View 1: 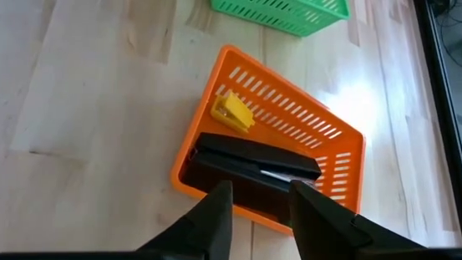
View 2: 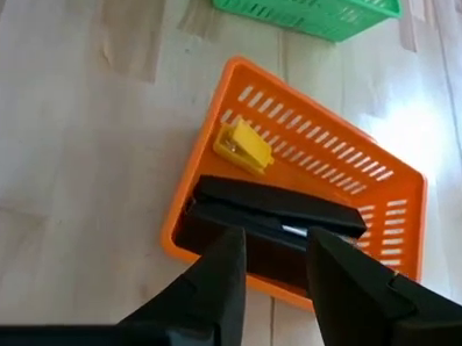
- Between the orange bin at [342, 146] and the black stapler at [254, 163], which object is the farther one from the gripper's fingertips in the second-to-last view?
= orange bin
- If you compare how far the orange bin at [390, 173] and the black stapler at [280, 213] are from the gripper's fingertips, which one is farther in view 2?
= orange bin
